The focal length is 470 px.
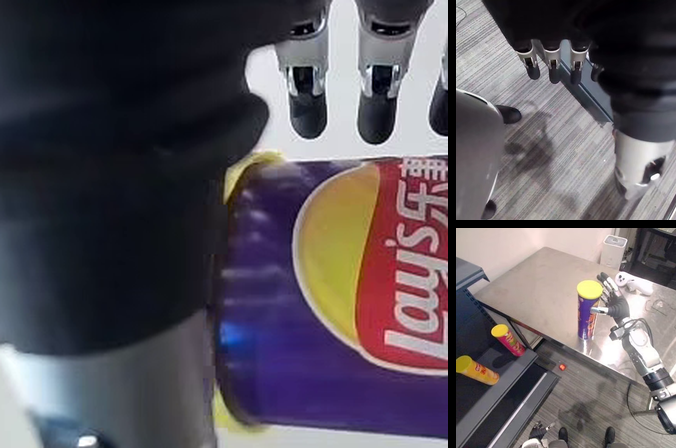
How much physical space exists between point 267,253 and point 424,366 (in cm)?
3.4

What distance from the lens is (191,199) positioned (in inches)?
2.27

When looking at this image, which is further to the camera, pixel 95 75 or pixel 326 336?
pixel 326 336

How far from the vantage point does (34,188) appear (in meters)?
0.050

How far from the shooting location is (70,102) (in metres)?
0.047

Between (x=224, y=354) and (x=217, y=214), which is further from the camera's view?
(x=224, y=354)

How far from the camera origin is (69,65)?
4.6cm

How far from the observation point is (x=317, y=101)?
167 millimetres

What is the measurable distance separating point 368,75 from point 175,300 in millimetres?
121

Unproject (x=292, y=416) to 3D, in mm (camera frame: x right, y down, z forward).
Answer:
(13, 36, 87)

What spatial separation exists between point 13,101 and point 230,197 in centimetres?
5.5

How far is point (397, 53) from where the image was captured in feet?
0.457

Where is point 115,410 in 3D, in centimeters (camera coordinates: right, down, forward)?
(-1.4, 2.5, 6.8)

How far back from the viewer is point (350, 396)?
0.266 ft

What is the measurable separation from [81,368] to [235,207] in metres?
0.043

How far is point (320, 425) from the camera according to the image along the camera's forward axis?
0.289 ft

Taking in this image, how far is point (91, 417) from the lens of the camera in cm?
6.8

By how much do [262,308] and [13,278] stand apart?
0.139 ft

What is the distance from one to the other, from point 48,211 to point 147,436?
0.038 meters

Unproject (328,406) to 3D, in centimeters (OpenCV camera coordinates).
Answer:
(1.9, 3.3, 8.3)
